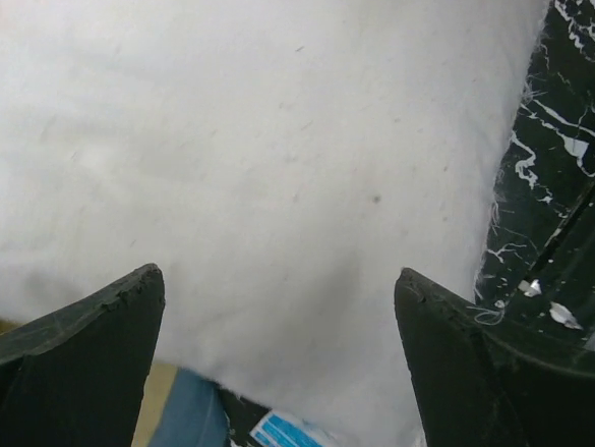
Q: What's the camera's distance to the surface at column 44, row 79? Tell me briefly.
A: Close to 154 mm.
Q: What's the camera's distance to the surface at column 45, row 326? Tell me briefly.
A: Close to 90 mm.
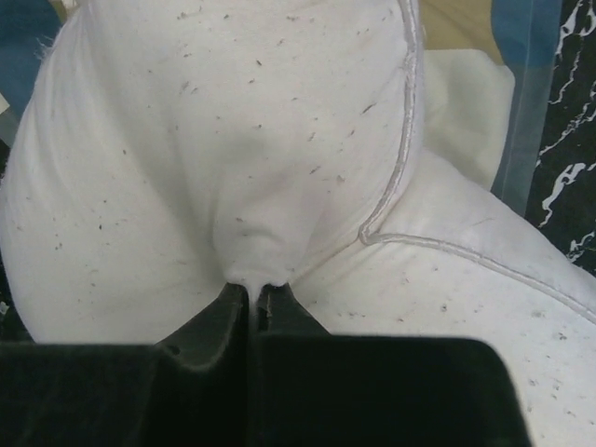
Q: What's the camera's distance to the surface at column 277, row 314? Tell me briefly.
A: Close to 97 mm.
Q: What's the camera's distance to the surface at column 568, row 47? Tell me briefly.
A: Close to 362 mm.
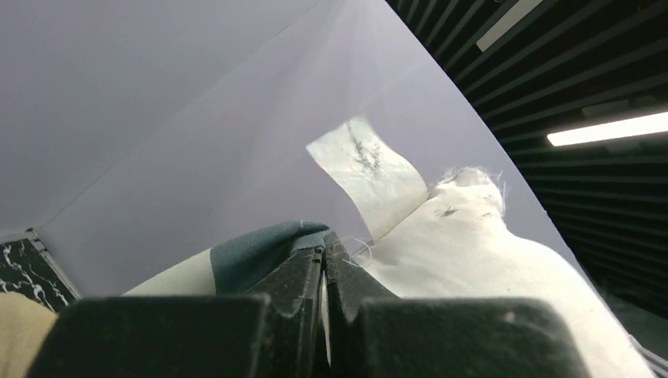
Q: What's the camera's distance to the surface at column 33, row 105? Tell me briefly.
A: Close to 523 mm.
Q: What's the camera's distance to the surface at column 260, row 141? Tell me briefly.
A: Close to 769 mm.
